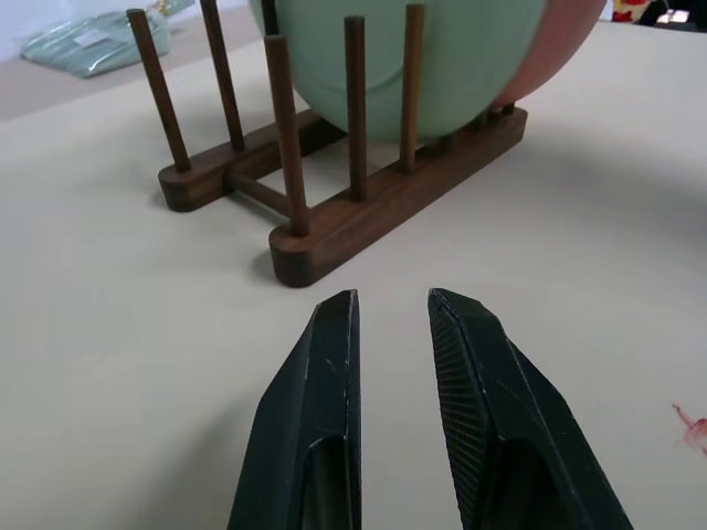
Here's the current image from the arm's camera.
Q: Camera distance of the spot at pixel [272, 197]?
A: 8.5 in.
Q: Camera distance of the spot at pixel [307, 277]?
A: 7.1 in.
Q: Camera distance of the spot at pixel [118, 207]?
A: 9.0 in.
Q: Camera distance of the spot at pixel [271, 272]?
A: 7.5 in.
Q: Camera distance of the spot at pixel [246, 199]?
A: 9.4 in.
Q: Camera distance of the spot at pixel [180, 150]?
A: 8.8 in.
